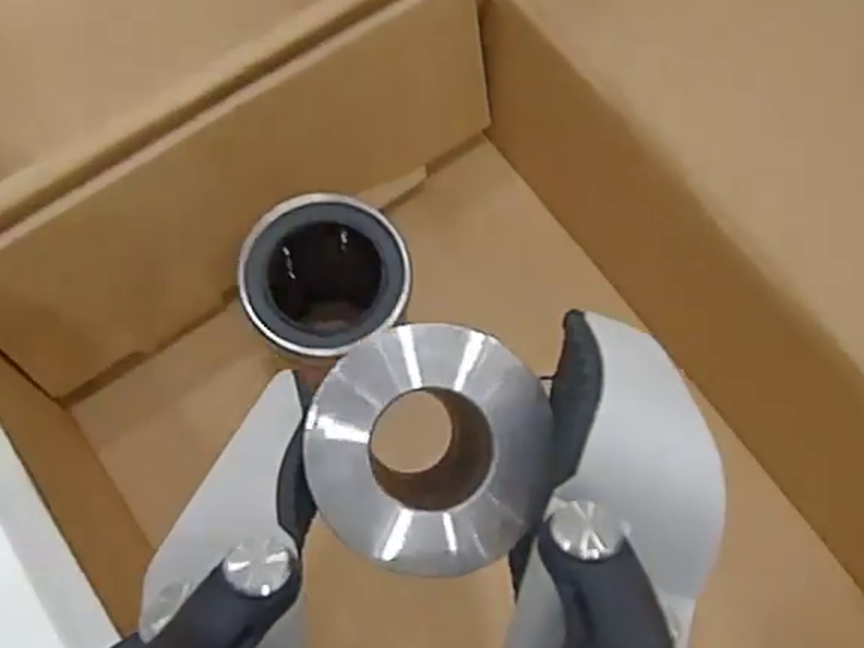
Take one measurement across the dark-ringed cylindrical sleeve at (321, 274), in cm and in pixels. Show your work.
Real size ≈ 5.1 cm
Opposite edges: (248, 319), (395, 229)
Size in pixels = √((395 − 248)² + (319 − 229)²) = 172 px
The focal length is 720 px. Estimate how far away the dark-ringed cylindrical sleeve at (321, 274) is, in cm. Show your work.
Distance from the camera = focal length × real size / size in pixels = 720 × 5.1 / 172 = 21.3 cm
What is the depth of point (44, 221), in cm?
21.9
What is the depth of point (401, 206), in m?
0.292
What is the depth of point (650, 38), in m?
0.224
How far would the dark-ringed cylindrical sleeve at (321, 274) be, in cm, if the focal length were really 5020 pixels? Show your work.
Distance from the camera = focal length × real size / size in pixels = 5020 × 5.1 / 172 = 148.8 cm
